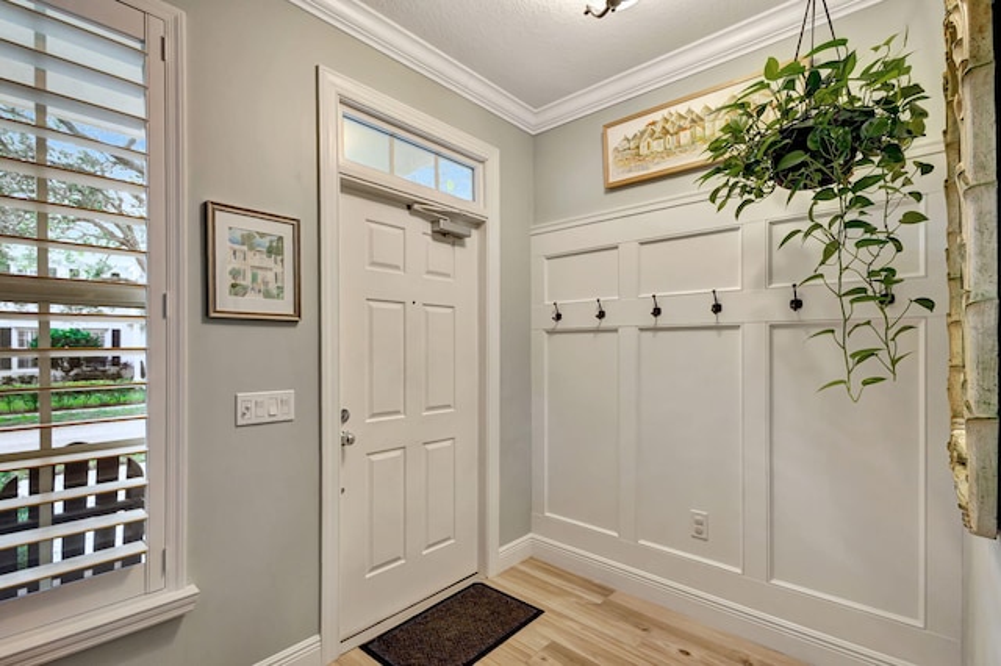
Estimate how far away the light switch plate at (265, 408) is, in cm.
166.8
